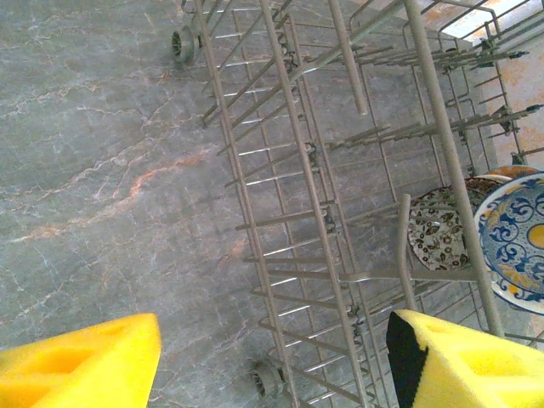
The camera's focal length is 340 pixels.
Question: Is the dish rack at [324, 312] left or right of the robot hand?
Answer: right

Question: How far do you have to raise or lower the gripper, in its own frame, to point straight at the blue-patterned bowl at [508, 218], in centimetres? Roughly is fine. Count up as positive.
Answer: -8

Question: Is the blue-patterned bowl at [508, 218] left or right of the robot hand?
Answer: right

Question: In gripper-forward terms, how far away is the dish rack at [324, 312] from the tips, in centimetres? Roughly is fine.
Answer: 22

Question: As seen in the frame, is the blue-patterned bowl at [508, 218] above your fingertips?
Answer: yes

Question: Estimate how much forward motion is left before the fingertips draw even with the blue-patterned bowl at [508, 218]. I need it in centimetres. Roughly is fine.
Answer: 22

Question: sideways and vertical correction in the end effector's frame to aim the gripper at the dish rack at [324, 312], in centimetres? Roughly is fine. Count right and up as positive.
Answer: (6, -20)

